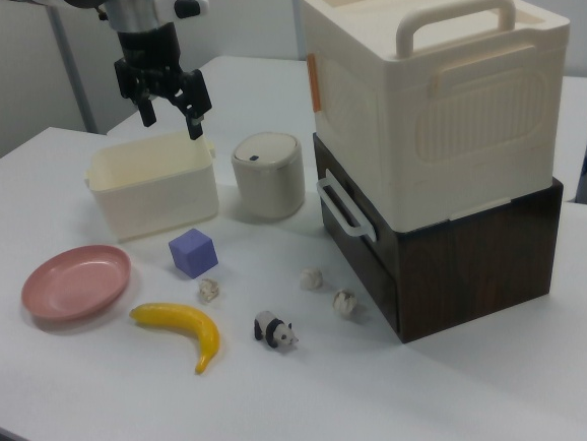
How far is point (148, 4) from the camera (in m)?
0.759
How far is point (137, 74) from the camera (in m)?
0.864
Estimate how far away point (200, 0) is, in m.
0.780
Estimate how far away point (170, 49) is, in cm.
81.2
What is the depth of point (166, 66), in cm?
81.7
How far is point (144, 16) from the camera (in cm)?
76.4
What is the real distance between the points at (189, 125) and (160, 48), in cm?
11.6
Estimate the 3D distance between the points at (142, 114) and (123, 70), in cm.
7.0
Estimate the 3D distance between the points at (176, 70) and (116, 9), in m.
0.111
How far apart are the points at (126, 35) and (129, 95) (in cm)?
11.9
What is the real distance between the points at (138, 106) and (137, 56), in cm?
11.9
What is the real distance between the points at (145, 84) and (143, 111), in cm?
6.6
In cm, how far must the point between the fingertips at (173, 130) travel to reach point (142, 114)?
5.1
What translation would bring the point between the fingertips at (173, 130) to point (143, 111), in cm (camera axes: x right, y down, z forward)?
-4.3, -2.8, 0.0
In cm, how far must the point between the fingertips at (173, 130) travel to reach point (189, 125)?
5.5
